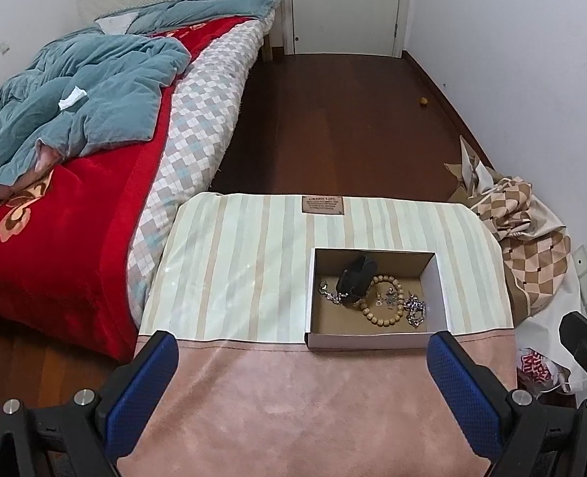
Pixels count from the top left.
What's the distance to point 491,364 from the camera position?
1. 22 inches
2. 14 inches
2. 14 inches
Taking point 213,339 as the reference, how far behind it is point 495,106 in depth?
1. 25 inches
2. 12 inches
1. 25 inches
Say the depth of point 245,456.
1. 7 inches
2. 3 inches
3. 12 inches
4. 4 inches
3. 12 inches
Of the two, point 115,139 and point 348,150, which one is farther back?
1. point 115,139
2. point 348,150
2. point 348,150
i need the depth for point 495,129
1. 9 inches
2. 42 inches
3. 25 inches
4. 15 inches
2. 42 inches
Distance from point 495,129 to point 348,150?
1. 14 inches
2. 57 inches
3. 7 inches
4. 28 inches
4. 28 inches
